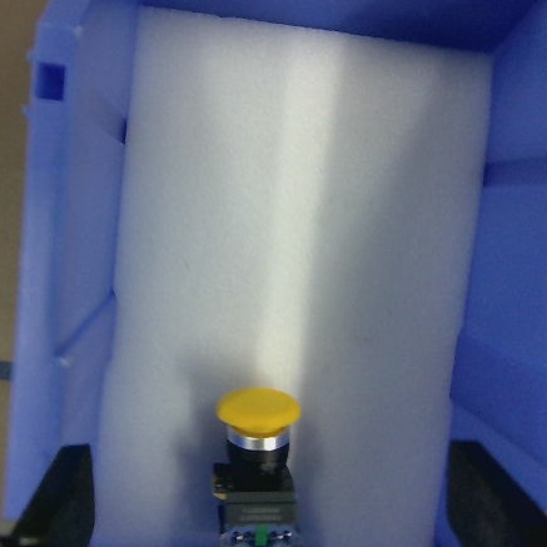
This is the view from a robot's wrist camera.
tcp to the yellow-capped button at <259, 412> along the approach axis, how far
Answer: 0.104 m more.
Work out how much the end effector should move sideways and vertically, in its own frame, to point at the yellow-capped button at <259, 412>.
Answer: It's 0.004 m right and 0.030 m down in the gripper's frame.
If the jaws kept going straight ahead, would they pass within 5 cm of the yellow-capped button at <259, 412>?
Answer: yep
